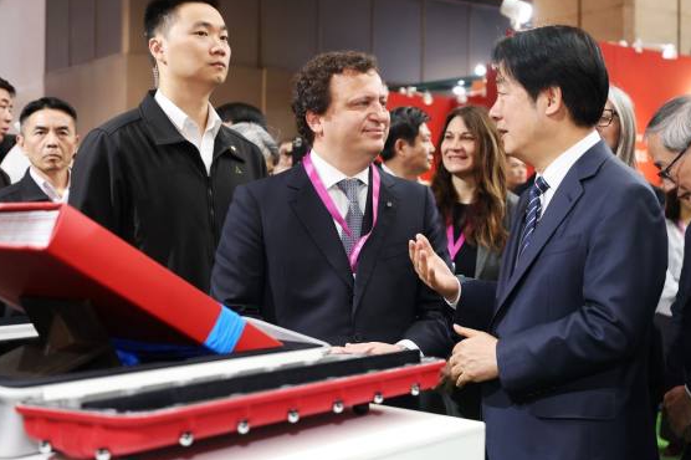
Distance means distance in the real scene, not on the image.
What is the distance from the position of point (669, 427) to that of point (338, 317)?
845 mm

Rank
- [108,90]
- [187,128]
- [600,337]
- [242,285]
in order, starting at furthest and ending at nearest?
[108,90]
[187,128]
[242,285]
[600,337]

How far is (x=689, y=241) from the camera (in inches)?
97.1

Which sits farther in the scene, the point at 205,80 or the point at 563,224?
the point at 205,80

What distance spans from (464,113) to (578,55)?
2.24 meters

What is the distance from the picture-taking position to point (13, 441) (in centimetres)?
82

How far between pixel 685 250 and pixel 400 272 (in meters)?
0.83

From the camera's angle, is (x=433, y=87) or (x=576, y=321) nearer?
(x=576, y=321)

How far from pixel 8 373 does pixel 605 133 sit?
7.93 ft

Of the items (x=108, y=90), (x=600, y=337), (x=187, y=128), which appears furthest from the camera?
(x=108, y=90)

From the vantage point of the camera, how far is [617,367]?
1.74 m

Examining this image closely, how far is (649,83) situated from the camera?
6.99 meters

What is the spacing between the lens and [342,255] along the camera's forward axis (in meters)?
2.15

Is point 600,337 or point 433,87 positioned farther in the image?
point 433,87

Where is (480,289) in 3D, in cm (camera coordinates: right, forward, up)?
(29, 200, -13)

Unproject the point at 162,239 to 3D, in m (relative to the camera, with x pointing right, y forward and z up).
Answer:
(-0.46, 2.41, -0.02)

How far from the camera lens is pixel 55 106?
4581 mm

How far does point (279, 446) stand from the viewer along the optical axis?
2.87 feet

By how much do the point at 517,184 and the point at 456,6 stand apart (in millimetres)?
10707

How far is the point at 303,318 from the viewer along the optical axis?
83.7 inches

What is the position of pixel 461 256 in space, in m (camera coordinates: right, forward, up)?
(0.46, 3.75, -0.11)

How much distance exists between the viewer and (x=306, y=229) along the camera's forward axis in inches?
84.0

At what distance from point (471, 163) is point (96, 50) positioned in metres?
10.0
